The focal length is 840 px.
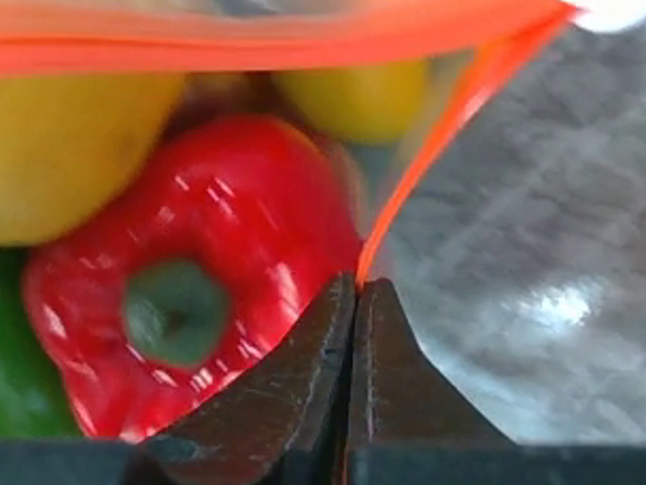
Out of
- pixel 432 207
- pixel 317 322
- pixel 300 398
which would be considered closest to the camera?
pixel 300 398

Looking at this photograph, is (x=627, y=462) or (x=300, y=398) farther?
(x=300, y=398)

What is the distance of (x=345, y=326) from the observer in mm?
119

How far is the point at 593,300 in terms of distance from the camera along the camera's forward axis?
0.25 m

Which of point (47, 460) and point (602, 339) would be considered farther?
point (602, 339)

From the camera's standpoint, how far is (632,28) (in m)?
0.24

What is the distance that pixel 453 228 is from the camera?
0.28m

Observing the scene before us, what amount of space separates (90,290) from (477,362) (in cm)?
15.3

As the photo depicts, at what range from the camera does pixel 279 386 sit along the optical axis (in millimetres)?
96

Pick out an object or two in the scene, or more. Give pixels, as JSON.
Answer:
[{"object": "yellow fruit", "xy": [11, 145]}, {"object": "zipper", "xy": [117, 28]}, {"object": "red pepper", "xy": [192, 275]}]

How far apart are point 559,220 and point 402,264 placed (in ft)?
0.19

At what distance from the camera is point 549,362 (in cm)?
26.4

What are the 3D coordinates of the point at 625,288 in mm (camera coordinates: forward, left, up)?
(248, -92, -14)

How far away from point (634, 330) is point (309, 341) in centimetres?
16.8

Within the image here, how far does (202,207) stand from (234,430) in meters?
0.08

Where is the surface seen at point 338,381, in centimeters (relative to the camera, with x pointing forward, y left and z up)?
(10.0, -0.2, -1.6)

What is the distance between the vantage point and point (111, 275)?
6.37 inches

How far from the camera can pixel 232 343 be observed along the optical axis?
0.525 ft
